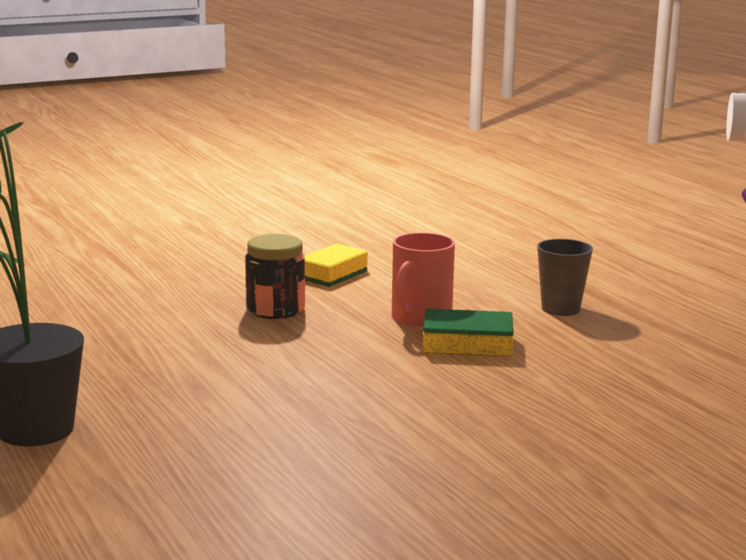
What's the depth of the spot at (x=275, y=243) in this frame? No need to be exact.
about 166 cm
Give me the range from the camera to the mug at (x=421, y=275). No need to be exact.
about 163 cm
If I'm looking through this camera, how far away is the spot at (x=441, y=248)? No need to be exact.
about 169 cm
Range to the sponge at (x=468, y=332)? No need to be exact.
about 155 cm
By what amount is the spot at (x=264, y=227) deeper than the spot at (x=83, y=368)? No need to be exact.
about 55 cm
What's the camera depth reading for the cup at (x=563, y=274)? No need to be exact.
about 167 cm
